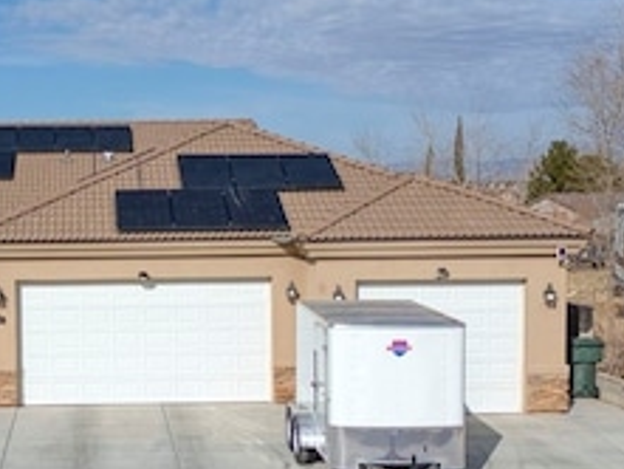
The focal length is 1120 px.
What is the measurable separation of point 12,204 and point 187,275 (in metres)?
7.52

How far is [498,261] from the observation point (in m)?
19.9

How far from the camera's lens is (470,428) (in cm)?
1836

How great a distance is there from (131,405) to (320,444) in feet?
16.9

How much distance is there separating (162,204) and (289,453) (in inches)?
244

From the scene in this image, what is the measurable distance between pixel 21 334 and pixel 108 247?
7.10 ft

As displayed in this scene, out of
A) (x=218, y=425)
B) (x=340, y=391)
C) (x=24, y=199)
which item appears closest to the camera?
(x=340, y=391)

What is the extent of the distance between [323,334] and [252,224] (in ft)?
18.8

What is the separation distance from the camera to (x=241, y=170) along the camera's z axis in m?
22.4

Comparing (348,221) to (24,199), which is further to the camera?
(24,199)

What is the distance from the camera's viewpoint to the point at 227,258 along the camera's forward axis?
1964 centimetres

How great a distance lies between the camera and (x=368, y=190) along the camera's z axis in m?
22.0

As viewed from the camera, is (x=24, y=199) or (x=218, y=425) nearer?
(x=218, y=425)

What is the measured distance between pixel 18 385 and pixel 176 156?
634cm

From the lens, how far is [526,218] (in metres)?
20.0

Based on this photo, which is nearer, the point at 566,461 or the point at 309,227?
the point at 566,461

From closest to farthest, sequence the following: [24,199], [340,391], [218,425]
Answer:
[340,391] → [218,425] → [24,199]

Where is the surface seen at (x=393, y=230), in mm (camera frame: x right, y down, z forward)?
(1332, -61, 19659)

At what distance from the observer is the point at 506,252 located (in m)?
19.8

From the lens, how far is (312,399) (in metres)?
15.5

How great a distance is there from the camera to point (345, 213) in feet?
65.6

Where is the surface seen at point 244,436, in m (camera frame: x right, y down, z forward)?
(-1.04, 3.08, 17.12)

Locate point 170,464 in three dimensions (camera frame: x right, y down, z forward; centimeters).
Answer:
(-195, 320, 1538)
